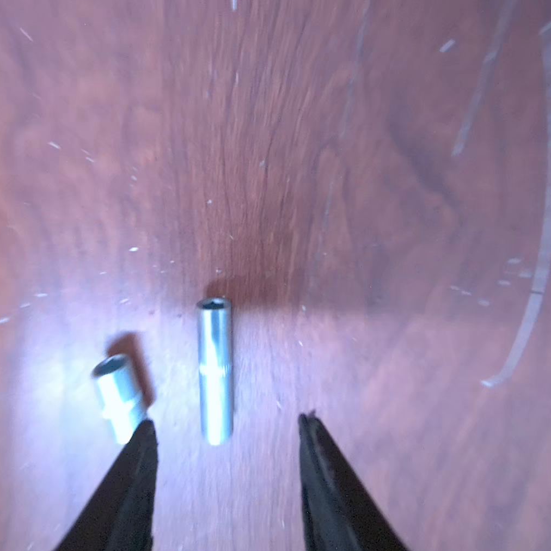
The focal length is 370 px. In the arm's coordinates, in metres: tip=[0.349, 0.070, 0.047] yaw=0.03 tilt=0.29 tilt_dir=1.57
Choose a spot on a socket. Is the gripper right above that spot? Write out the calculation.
Socket: at (215, 371)
Spot straight below the gripper: (236, 371)
Gap right in the image ≈ -0.008 m
Gap up in the image ≈ 0.002 m
Image right, in the arm's axes = (cos(yaw), sin(yaw)) = (cos(0.03), sin(0.03)) = (1.000, 0.030)
Image up, in the arm's axes = (-sin(yaw), cos(yaw)) = (-0.030, 1.000)
Move = gap right × image right + gap up × image up = -0.008 × (1.000, 0.030) + 0.002 × (-0.030, 1.000) = (-0.008, 0.002) m
Goal = tip + move = (0.349, 0.070) + (-0.008, 0.002) = (0.341, 0.072) m
Distance to move = √((-0.008)² + 0.002²) = 0.008 m
Lined up (within 0.02 m)? 0.008 < 0.02, so yes
